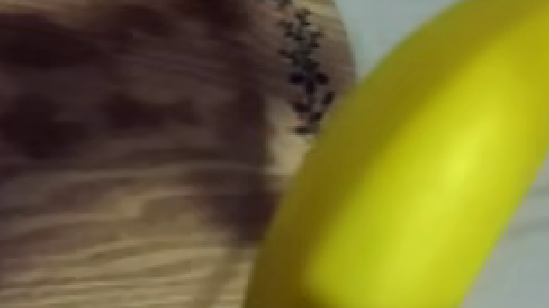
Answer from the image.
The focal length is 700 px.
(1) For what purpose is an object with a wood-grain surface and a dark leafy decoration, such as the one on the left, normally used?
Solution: It is normally used as a board or mat on which food or dishes are placed.
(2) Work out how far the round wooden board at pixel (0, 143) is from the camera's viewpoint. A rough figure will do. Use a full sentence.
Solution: The camera is separated from the round wooden board at pixel (0, 143) by 29 centimeters.
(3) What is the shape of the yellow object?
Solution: It is elongated and gently curved, with a smooth surface.
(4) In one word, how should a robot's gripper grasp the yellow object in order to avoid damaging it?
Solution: Gently.
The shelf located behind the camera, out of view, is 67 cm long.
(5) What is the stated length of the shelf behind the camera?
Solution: It is 67 cm.
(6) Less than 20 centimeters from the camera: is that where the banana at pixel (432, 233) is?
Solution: yes
